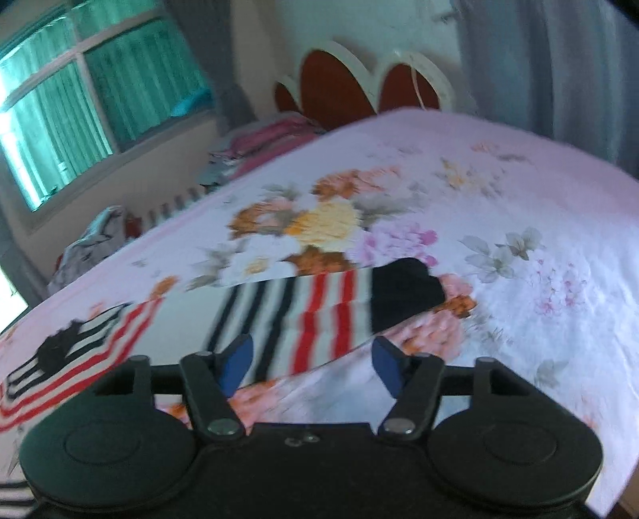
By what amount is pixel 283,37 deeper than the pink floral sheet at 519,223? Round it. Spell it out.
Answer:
one hundred ten centimetres
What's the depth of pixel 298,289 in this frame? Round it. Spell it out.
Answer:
thirty-three centimetres
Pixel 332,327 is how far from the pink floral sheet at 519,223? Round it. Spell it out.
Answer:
twenty-seven centimetres
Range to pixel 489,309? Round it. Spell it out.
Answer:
twenty-four centimetres
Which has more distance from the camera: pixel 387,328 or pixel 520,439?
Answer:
pixel 387,328
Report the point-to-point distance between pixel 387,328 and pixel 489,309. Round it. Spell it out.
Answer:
ten centimetres
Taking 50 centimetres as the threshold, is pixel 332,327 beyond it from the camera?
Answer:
no
